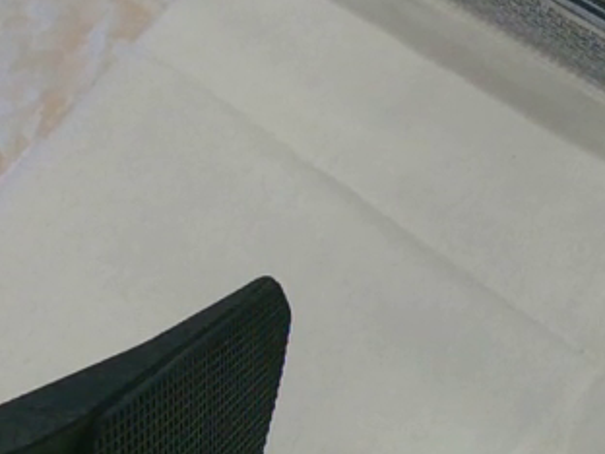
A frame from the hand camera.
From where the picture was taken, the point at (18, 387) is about 399 millimeters away.
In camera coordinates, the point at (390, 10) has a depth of 401 millimeters.
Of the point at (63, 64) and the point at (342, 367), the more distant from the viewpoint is the point at (63, 64).
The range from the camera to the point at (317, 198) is 385 millimeters.
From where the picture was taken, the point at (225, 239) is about 391 millimeters away.
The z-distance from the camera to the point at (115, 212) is 409 millimeters.
